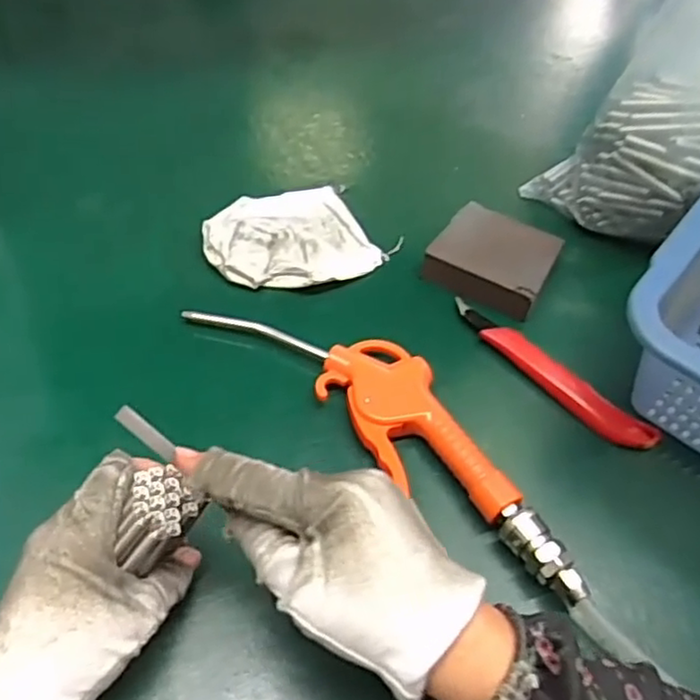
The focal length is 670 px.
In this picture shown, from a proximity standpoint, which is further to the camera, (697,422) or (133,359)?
(133,359)

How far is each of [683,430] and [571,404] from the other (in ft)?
0.213

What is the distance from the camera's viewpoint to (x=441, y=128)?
1.984 feet

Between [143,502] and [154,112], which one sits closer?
[143,502]

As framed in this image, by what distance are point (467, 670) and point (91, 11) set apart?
818 mm

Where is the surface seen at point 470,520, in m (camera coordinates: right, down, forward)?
(0.068, 0.096, 0.382)

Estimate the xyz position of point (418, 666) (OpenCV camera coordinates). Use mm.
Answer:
(25, 115, 245)

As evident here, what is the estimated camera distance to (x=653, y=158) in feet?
1.538

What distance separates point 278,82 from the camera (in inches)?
25.05

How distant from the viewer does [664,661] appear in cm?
34.2

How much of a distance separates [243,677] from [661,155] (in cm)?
41.8

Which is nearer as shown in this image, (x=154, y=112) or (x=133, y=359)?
(x=133, y=359)

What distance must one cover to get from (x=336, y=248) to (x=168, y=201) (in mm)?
133

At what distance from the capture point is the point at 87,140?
0.547m

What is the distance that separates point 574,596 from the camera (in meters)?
0.336

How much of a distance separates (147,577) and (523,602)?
19.2cm

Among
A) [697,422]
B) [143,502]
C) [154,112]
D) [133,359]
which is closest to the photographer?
[143,502]

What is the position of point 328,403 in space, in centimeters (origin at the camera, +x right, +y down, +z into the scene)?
(-1.4, 3.3, 41.9)

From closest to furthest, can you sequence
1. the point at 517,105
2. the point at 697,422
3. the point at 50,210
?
1. the point at 697,422
2. the point at 50,210
3. the point at 517,105

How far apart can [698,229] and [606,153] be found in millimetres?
134

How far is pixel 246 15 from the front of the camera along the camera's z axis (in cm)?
79.0

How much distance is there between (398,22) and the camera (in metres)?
0.750

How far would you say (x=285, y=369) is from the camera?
43.2 centimetres
